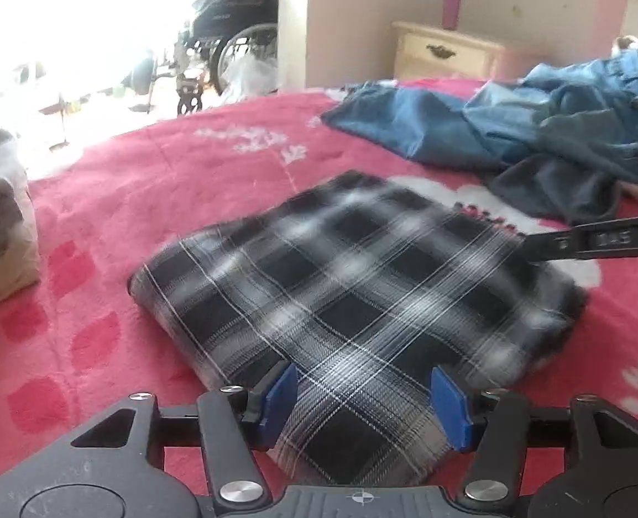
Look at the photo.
Relative to the camera, the spot at x=514, y=334 sits at a depth of 226 millimetres.
The straight-line distance between the spot at x=465, y=308 and the spot at x=170, y=8 is 2548 millimetres.
The distance separating the spot at x=349, y=363 and the spot at x=221, y=310 is roughly 83 millimetres.
The distance from the camera to the spot at x=201, y=120 is 583 millimetres.
From where the picture was taken, the spot at x=422, y=239 is about 295 millimetres away.
From where the picture was taken, the spot at x=221, y=310 is about 242 millimetres away.
By my estimate, the spot at x=465, y=308 is 240 millimetres from the camera.
